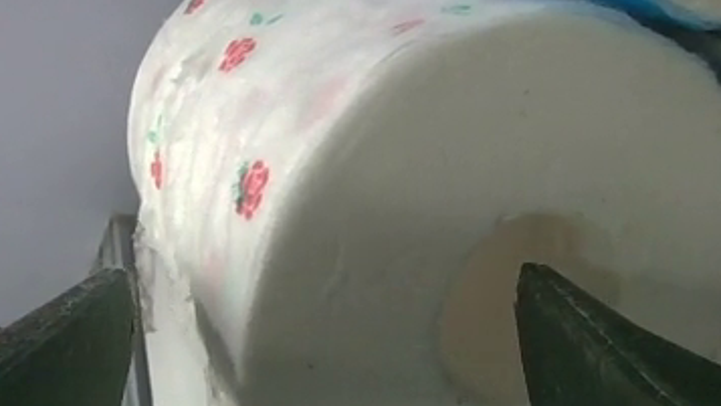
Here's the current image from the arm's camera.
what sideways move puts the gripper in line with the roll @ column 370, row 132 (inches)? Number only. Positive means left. -0.3
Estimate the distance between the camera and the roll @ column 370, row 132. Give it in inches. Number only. 4.6
